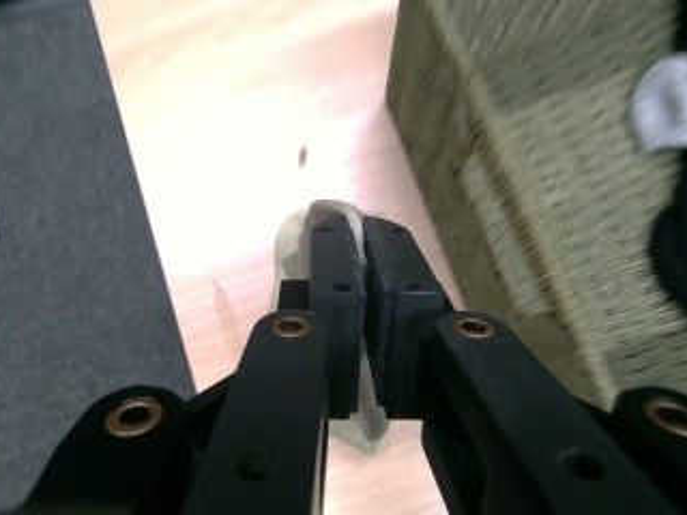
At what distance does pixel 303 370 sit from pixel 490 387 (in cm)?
2.6

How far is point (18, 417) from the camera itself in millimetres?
864

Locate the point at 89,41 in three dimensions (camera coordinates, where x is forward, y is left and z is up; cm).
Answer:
(103.0, 58.0, 49.2)

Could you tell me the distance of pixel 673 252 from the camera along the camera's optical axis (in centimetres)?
29.0

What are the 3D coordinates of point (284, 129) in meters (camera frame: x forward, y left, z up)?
(0.318, 0.041, 0.088)

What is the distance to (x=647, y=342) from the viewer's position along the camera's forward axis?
288 mm

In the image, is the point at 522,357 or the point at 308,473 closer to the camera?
the point at 308,473

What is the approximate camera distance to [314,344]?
0.236ft

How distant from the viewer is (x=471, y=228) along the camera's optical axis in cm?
24.5

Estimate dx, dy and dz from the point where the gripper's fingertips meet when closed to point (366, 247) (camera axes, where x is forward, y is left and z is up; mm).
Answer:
(2, 0, 4)

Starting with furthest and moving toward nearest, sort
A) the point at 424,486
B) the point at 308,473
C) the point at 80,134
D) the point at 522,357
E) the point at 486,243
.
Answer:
the point at 80,134
the point at 424,486
the point at 486,243
the point at 522,357
the point at 308,473

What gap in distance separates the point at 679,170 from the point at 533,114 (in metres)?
0.099

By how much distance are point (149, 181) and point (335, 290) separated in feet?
0.870

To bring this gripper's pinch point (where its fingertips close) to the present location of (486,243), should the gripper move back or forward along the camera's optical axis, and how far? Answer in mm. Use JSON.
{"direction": "forward", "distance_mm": 122}

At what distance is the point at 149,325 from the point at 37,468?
0.332 m

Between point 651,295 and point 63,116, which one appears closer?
point 651,295

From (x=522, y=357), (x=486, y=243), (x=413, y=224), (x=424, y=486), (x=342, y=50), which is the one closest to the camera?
(x=522, y=357)

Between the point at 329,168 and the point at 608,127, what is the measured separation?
0.188 meters

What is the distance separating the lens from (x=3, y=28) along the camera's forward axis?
1.034 metres

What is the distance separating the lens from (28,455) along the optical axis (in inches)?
33.48

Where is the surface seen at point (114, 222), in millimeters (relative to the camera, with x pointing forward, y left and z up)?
(945, 475, 74)

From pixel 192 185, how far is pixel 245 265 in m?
0.067

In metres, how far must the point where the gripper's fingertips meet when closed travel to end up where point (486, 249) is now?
0.141

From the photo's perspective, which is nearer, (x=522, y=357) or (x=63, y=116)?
(x=522, y=357)

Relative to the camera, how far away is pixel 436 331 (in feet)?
0.254

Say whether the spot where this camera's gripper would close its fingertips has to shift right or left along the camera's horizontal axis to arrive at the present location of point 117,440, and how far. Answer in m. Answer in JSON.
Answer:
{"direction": "left", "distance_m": 0.033}

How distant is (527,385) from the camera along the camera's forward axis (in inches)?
2.52
